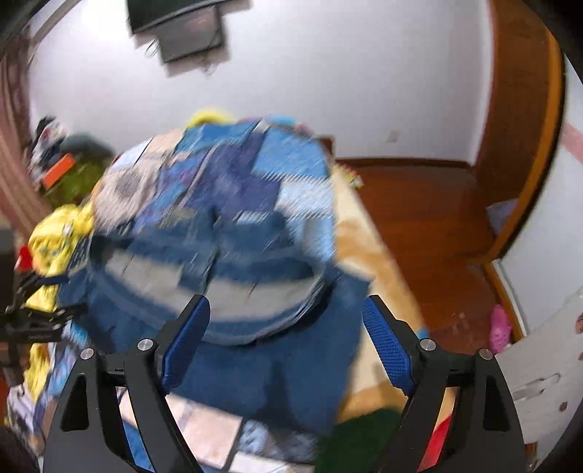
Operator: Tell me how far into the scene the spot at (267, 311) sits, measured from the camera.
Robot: 0.279 m
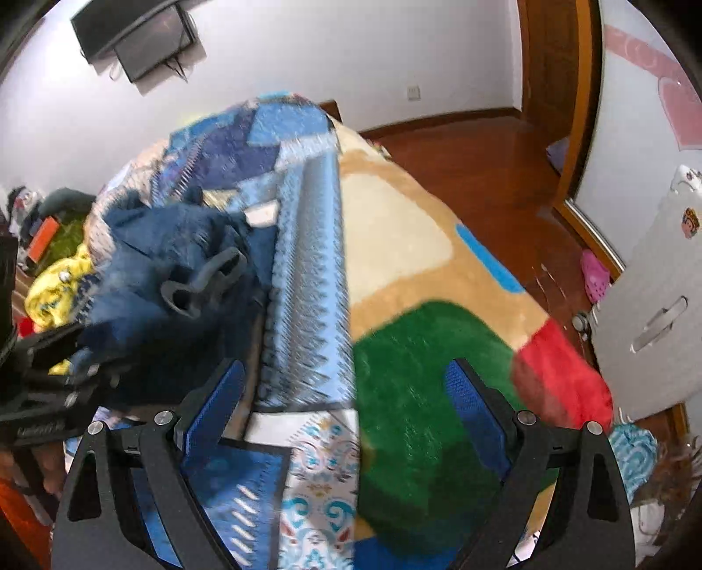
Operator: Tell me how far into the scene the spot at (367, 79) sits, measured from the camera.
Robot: 1.174 m
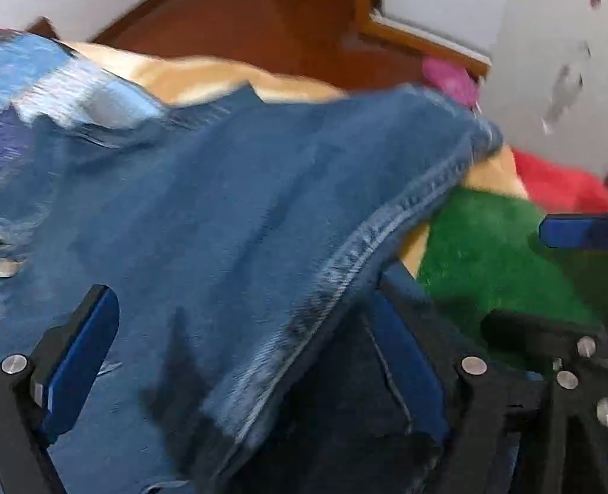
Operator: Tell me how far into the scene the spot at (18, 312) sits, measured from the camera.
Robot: 0.185 m
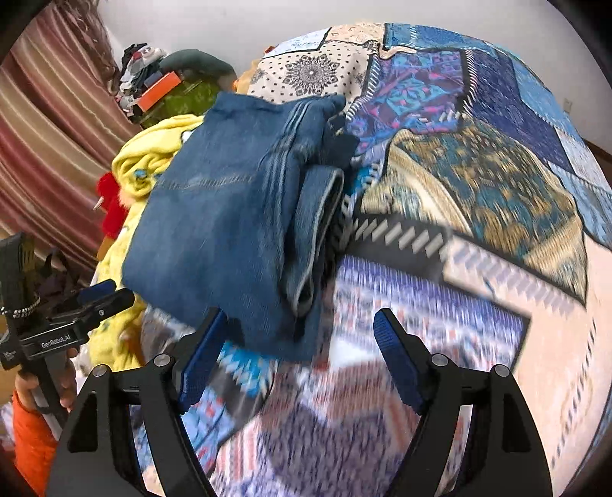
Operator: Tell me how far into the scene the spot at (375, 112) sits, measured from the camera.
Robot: 0.283 m
